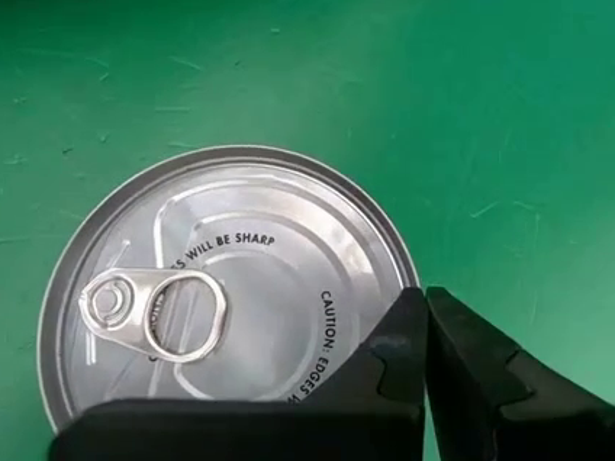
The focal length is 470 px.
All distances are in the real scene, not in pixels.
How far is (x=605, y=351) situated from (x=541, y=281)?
46mm

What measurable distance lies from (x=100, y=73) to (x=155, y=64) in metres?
0.018

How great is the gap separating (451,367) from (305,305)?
0.051m

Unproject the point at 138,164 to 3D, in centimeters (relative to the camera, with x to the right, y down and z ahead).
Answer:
(-5.4, -2.1, 15.9)

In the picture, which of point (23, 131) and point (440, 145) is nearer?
point (23, 131)

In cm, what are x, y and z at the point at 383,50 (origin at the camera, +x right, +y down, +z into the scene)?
(3.4, -8.0, 20.5)

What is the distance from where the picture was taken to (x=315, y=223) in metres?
0.121

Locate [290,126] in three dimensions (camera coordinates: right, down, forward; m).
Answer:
(-0.006, -0.039, 0.180)

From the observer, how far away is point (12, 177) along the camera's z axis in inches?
5.79

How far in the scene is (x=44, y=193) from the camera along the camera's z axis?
0.487 feet

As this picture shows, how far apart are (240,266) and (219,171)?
25mm

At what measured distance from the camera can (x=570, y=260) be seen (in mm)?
207

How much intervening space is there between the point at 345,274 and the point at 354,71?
0.366ft

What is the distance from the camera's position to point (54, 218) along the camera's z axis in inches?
5.80

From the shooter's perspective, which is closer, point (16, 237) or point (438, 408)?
point (438, 408)

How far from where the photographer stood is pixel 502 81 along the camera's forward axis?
0.739 feet

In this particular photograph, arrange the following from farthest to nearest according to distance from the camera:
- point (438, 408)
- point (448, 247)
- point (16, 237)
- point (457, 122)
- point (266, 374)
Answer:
point (457, 122)
point (448, 247)
point (16, 237)
point (266, 374)
point (438, 408)

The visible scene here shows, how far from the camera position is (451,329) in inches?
3.18

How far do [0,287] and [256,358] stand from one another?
76mm

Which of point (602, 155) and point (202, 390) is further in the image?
point (602, 155)

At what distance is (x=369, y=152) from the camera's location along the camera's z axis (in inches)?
7.40

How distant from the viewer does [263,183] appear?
12.4 centimetres

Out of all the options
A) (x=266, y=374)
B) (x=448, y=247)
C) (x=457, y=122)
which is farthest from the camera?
(x=457, y=122)
